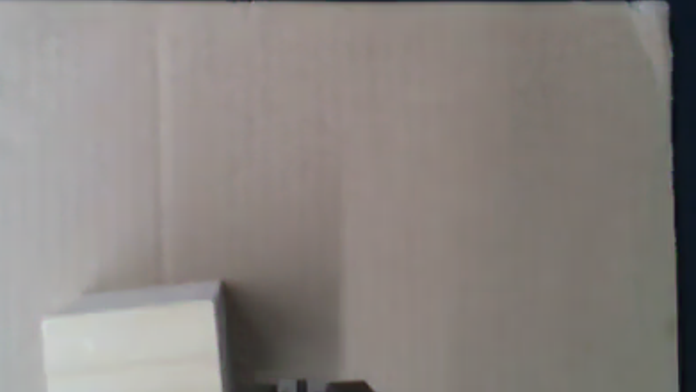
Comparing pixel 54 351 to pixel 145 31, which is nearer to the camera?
pixel 54 351

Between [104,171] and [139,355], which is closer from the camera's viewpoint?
[139,355]

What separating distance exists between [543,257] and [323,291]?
102 mm

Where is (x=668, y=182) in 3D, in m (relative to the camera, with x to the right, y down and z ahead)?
(0.147, -0.006, 0.376)

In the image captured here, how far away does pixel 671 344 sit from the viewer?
0.376 m

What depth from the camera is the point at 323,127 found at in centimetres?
36.4

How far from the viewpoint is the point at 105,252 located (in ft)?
1.171

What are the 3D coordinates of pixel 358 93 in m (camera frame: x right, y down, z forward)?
(0.005, -0.047, 0.366)

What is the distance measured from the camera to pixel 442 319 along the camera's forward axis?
1.208ft

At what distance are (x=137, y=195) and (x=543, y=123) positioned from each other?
187mm

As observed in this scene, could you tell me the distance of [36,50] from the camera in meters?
0.354

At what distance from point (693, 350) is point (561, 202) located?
9.2 cm

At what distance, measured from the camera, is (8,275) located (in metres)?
0.354

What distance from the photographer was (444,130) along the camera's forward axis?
36.8cm

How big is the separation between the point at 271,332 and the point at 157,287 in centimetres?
5.5

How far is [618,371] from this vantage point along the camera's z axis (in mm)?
374

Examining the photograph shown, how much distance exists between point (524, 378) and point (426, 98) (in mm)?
134

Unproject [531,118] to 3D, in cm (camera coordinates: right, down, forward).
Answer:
(8.4, -3.6, 37.2)

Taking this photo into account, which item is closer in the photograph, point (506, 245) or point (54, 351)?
point (54, 351)

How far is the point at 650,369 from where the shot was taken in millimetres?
375

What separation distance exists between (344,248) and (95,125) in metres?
0.125
